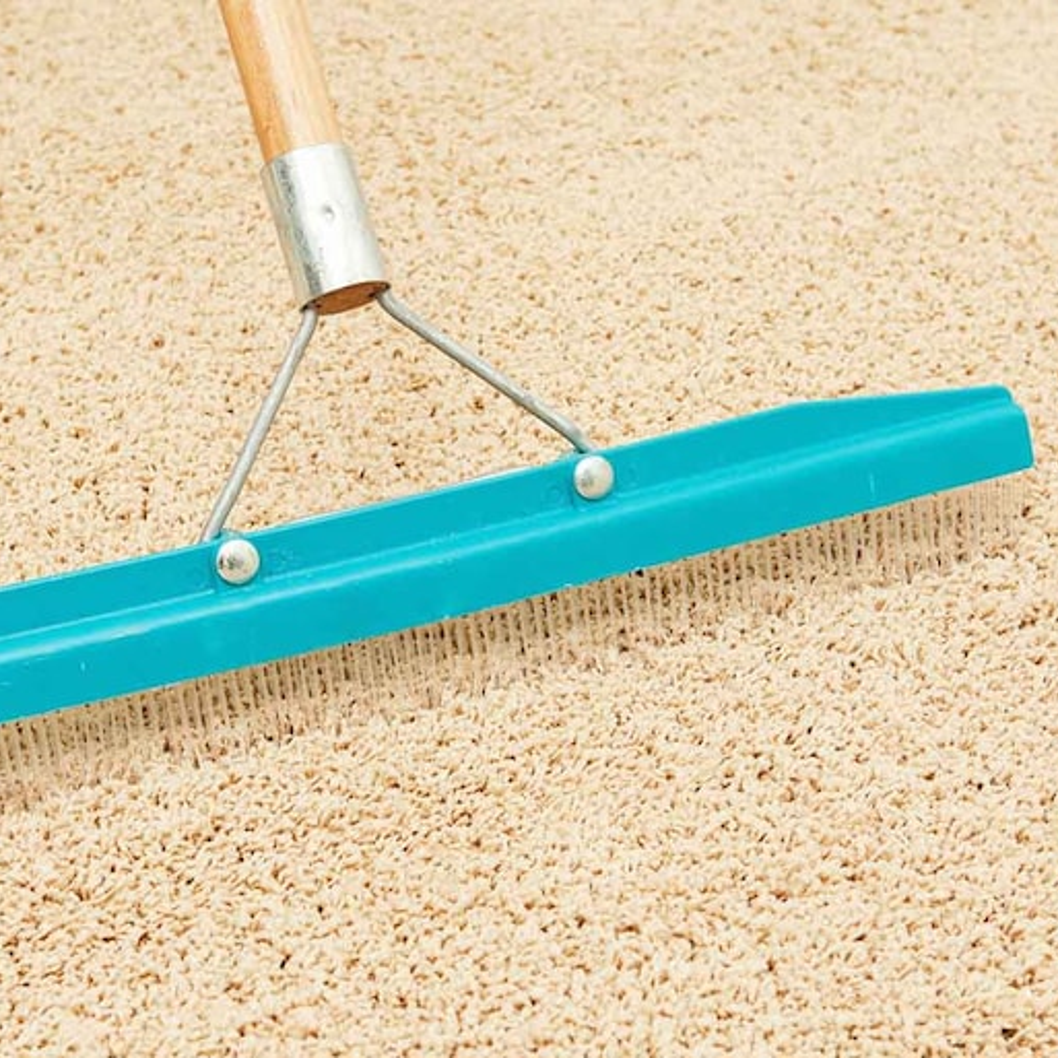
Assess if the spot at pixel (1009, 236) is at a larger distance from the camera than the teal rake head at pixel (372, 574). Answer: Yes.
how far away is the metal support rod at pixel (260, 425) from the camera in this shot
(Unit: inches) Number only. Answer: 31.1
From where this photo was taken, how far away is the metal ferrule at pixel (322, 223), in inches? Number only. Answer: 31.6
How far is the metal support rod at pixel (260, 425) to the spot at pixel (743, 85), in inches? Number only. Answer: 16.1
